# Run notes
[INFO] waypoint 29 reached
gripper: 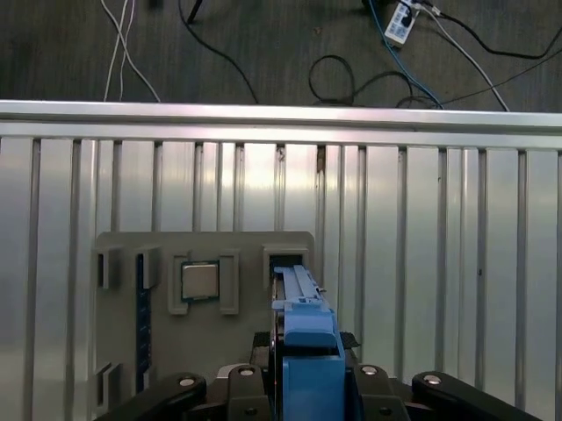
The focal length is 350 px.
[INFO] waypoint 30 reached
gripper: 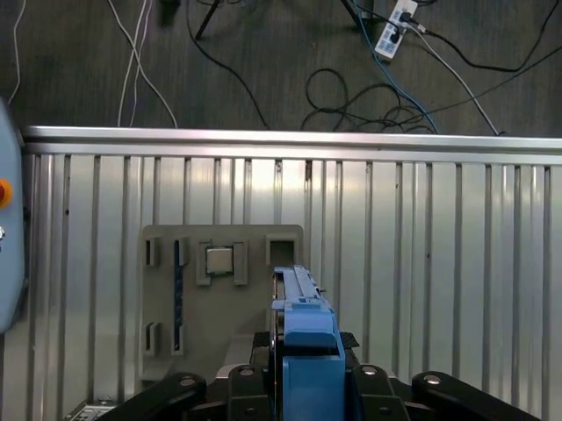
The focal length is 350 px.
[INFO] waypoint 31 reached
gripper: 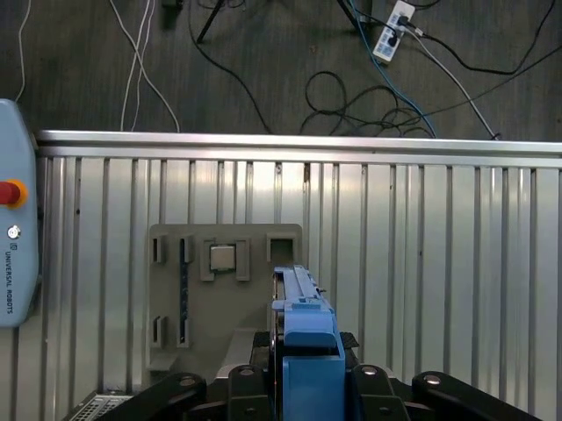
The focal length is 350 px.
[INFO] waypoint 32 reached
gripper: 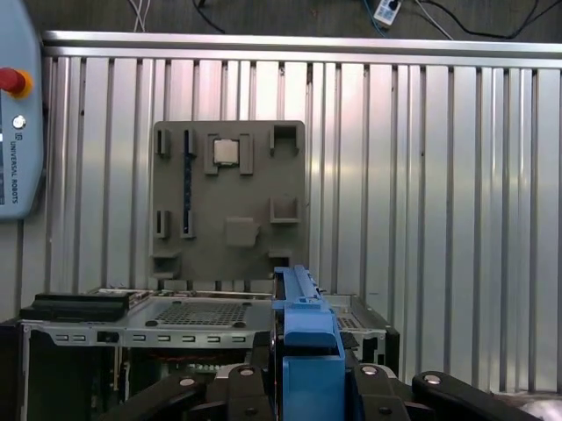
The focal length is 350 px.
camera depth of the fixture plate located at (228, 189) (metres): 0.48
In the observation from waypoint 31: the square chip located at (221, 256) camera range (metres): 0.46
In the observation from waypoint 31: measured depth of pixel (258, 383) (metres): 0.10
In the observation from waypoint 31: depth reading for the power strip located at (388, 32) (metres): 1.32
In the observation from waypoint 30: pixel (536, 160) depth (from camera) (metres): 0.46
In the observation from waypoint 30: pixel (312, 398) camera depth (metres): 0.12
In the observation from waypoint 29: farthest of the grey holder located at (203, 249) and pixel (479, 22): pixel (479, 22)
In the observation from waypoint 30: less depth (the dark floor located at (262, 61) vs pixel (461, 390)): pixel (461, 390)
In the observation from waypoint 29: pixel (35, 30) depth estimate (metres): 1.20
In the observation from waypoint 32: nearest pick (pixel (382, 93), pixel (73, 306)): pixel (73, 306)
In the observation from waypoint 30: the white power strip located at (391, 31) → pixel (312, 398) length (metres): 1.46
